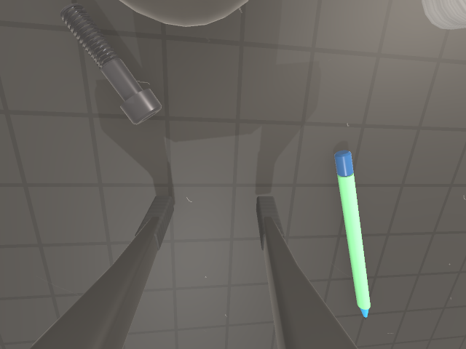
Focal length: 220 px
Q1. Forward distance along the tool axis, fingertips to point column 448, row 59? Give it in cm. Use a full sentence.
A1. Measured along the approach axis, the fingertips are short of point column 448, row 59 by 3.7 centimetres.

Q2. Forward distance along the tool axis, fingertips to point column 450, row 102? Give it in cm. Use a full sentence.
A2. Measured along the approach axis, the fingertips are short of point column 450, row 102 by 3.3 centimetres.

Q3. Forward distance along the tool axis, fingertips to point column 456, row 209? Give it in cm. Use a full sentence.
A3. Measured along the approach axis, the fingertips are short of point column 456, row 209 by 2.3 centimetres.

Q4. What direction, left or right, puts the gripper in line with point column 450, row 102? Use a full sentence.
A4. Compared with the jaws, point column 450, row 102 is off to the right.

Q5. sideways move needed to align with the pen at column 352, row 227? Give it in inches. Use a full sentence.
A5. Lining my fingers up with the pen at column 352, row 227 takes a sideways move of 3.3 inches to the right.

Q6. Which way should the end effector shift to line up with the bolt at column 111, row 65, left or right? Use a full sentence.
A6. Relative to my fingers, the bolt at column 111, row 65 is on my left.

